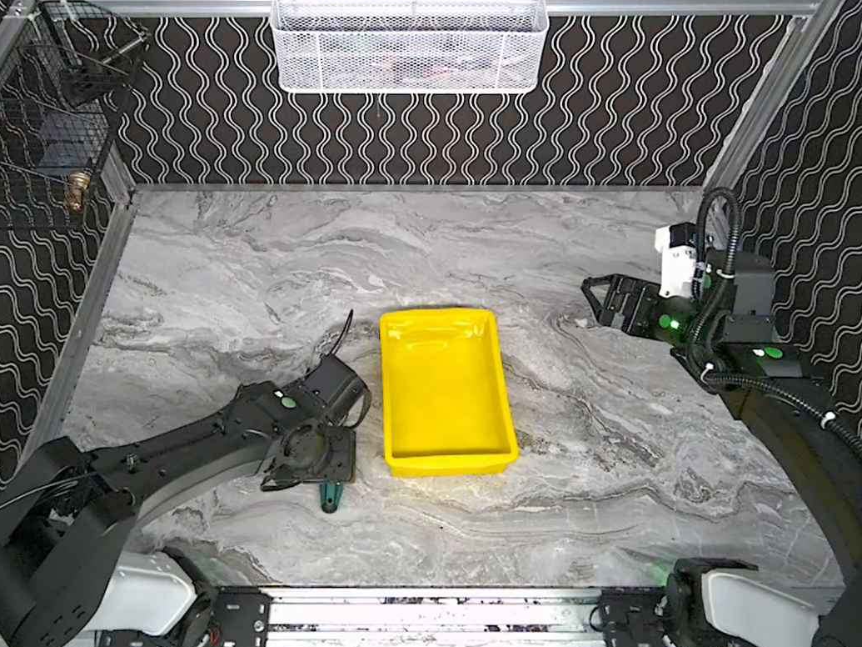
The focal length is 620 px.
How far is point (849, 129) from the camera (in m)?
0.907
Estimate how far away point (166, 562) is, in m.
0.646
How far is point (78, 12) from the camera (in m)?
0.944
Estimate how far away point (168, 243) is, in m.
1.153
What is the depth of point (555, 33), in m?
1.030
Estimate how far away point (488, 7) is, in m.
0.930
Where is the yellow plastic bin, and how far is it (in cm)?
(445, 396), 93.5 cm
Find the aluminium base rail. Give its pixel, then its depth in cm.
(306, 628), 76.7 cm
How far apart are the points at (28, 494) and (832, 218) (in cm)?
106.5
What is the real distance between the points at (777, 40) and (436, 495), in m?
0.905
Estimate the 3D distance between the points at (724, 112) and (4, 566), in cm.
122.2
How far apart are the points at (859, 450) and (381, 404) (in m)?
0.538
